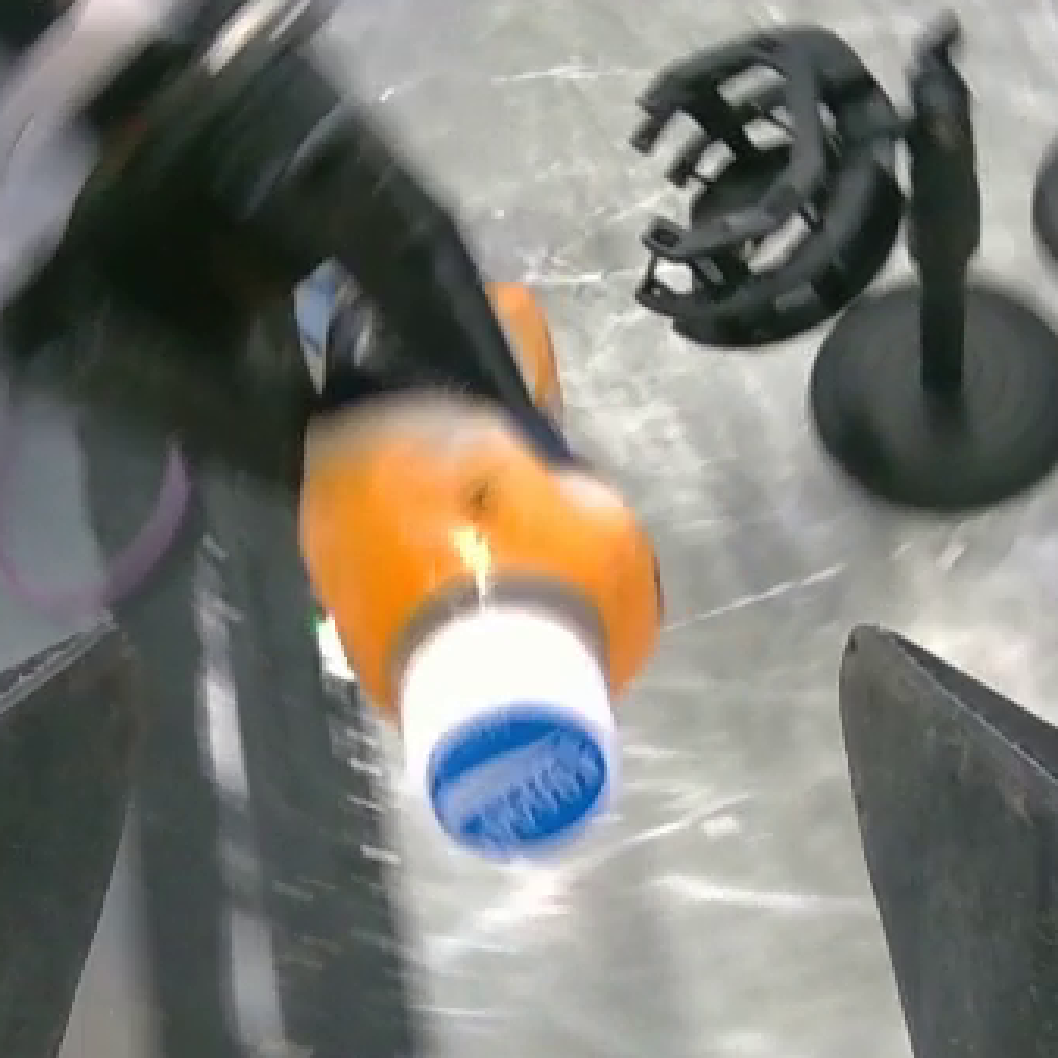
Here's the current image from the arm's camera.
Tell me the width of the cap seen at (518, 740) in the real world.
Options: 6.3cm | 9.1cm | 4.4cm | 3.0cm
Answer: 3.0cm
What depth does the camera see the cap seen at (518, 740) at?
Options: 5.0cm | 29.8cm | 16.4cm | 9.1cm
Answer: 16.4cm
